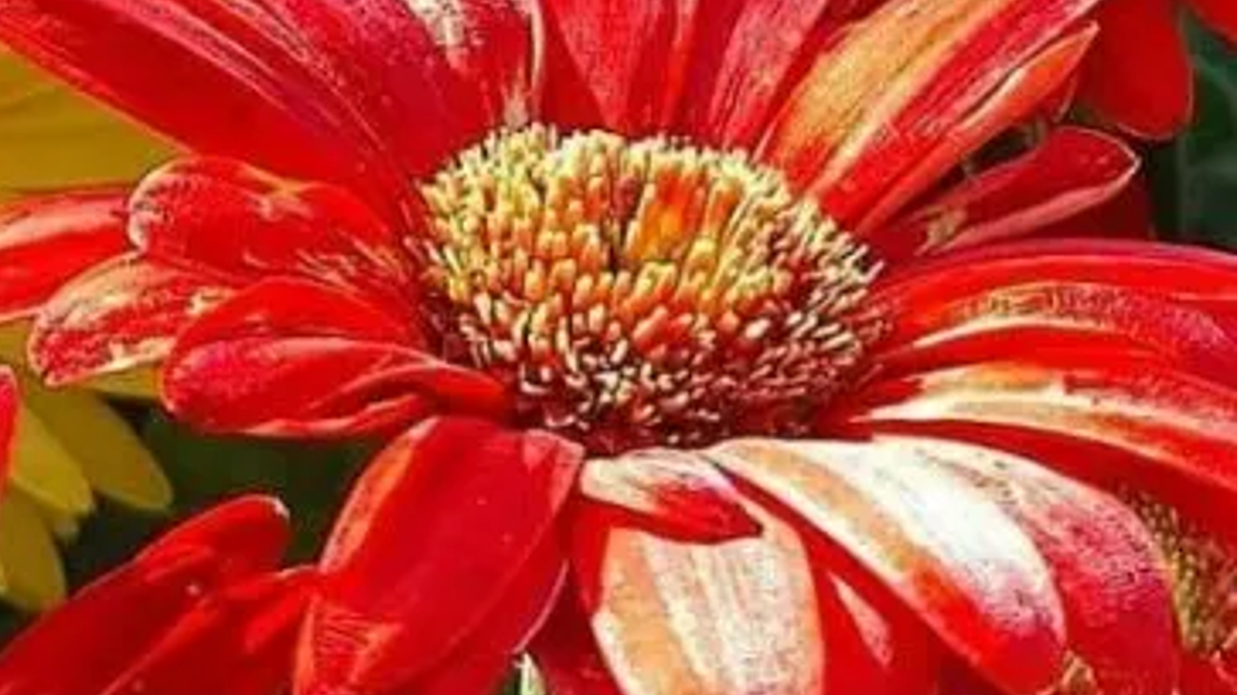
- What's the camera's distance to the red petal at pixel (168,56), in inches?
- 19.1 inches
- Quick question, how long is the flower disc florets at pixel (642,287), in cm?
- 3.0 centimetres
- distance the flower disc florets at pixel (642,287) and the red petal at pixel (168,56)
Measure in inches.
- 1.4 inches
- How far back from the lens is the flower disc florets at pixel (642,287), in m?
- 0.486 metres
